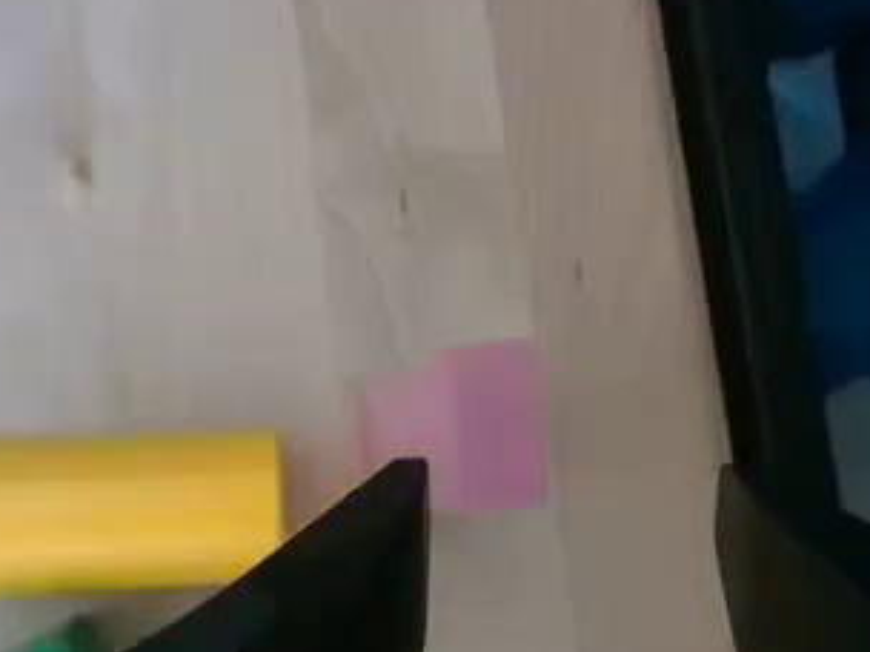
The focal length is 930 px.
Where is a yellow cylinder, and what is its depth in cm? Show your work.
Position in the image: (101, 510)
Edges: (100, 436), (104, 593)
Span in pixels = √((104 - 100)² + (593 - 436)²) = 157 px
Real span ≈ 2.8 cm
Distance = focal length · real span / span in pixels = 930 · 2.8 / 157 = 16.6 cm
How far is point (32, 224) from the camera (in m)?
0.19
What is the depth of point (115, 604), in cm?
18.5
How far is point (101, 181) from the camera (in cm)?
19.8
